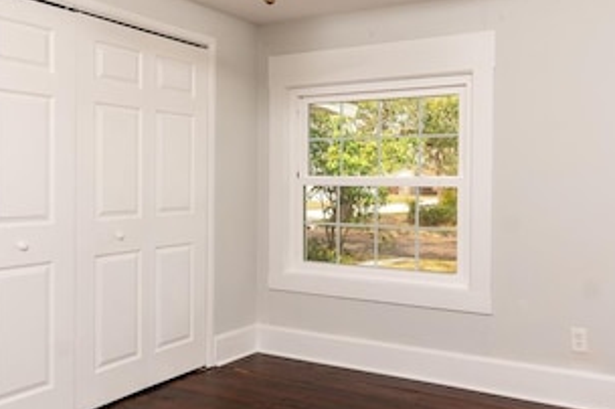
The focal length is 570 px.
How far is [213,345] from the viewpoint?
3.66m

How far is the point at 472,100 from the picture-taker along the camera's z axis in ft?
10.3

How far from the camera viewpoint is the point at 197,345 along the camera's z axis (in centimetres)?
357

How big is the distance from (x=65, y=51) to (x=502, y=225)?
2.39m

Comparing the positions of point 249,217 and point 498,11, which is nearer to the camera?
point 498,11

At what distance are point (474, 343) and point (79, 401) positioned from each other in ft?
6.81

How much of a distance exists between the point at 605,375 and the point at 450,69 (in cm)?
183

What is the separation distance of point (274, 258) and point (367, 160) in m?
0.93

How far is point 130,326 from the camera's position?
10.5 feet

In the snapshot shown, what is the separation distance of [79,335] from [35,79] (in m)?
1.23

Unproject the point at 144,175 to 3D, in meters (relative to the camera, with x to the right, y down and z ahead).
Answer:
(-0.87, -0.16, 3.23)

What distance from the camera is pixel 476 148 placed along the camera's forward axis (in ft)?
10.2

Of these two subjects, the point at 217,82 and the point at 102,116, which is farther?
the point at 217,82

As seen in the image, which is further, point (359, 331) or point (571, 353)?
point (359, 331)

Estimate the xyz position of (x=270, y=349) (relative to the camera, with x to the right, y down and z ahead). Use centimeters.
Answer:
(-23, 98, 392)

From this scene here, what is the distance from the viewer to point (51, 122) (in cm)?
279

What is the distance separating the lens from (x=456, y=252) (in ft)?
10.9

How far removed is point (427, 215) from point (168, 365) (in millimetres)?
1751

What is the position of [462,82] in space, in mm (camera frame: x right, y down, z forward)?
(912, -714, 3223)

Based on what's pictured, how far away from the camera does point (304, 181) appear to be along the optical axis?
153 inches

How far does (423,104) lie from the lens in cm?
341
